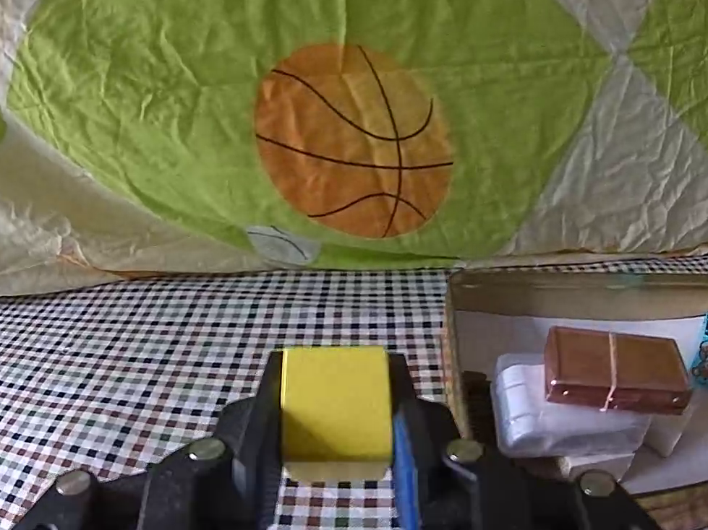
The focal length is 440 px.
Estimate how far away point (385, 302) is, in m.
0.368
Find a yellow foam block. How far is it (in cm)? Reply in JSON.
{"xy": [334, 392], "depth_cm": 9.4}
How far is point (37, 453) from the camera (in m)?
0.215
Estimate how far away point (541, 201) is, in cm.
35.9
